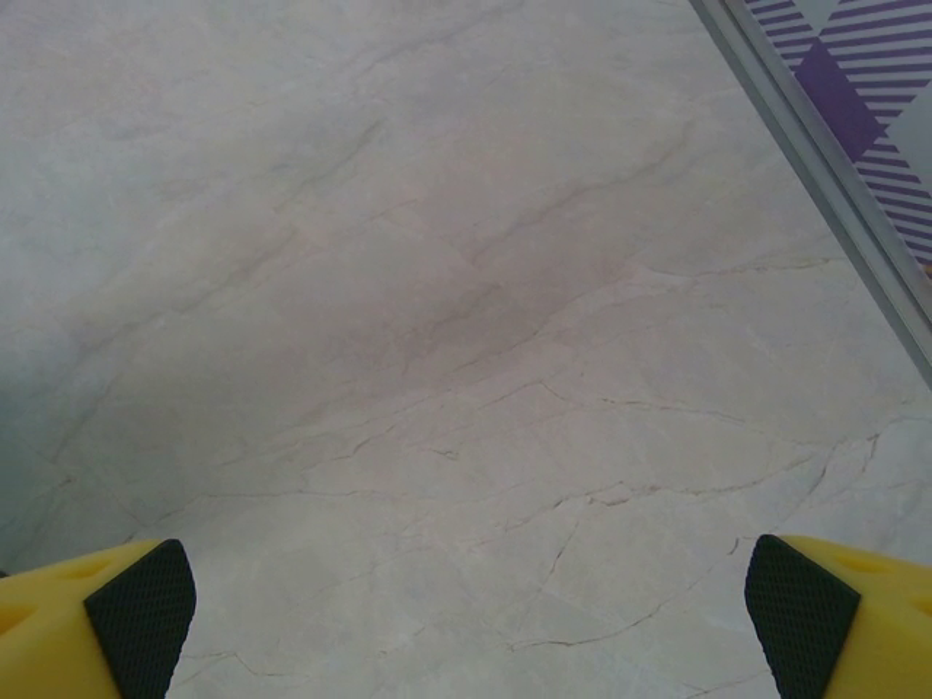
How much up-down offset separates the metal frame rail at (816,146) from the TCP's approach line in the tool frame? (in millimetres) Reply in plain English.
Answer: 27mm up relative to the gripper axis.
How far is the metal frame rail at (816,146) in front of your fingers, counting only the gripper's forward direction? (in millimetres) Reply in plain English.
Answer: Still 343mm.
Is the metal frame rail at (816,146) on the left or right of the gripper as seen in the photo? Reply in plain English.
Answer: The answer is right.
